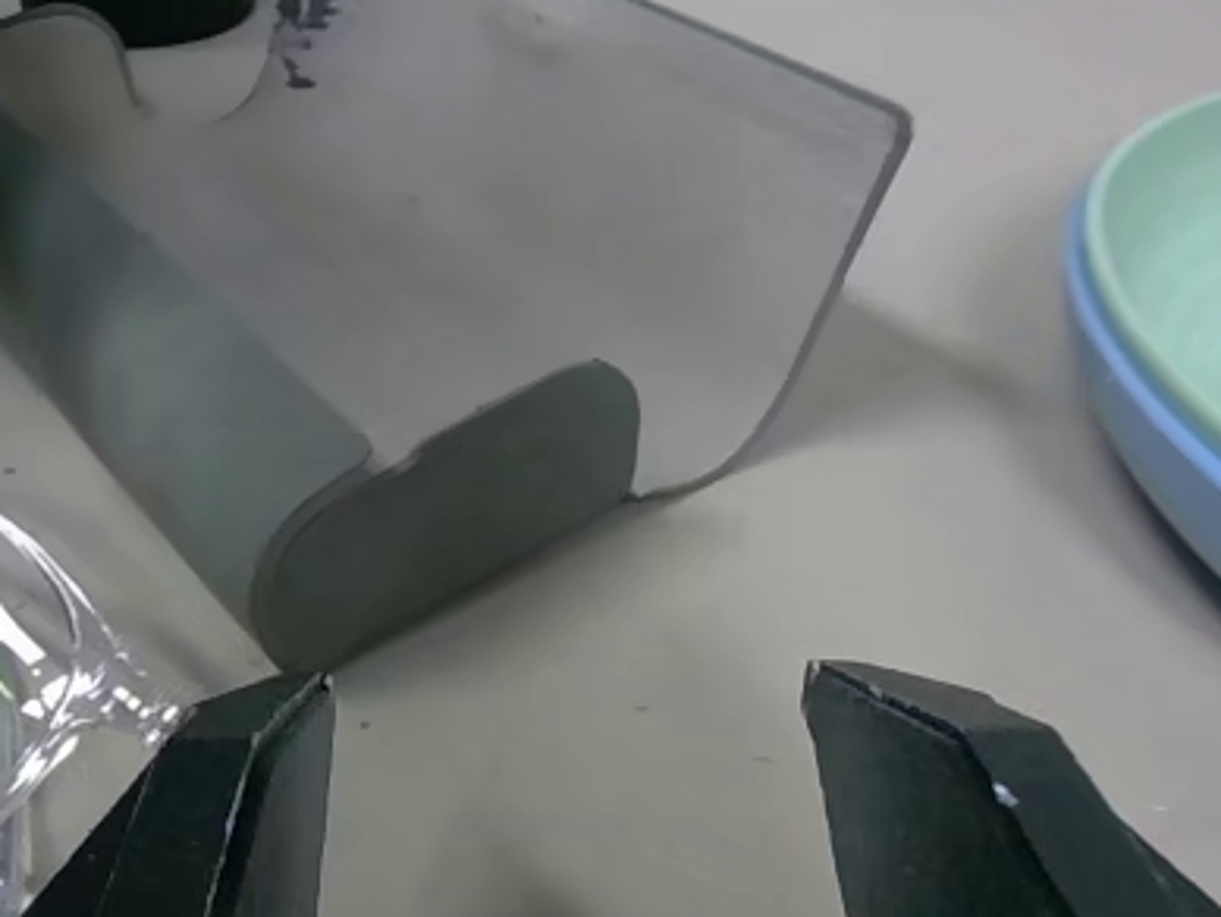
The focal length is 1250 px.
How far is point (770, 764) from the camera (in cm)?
14.0
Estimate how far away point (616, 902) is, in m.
0.126
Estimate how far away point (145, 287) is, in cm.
16.2
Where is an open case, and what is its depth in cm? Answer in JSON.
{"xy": [381, 268], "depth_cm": 21.0}
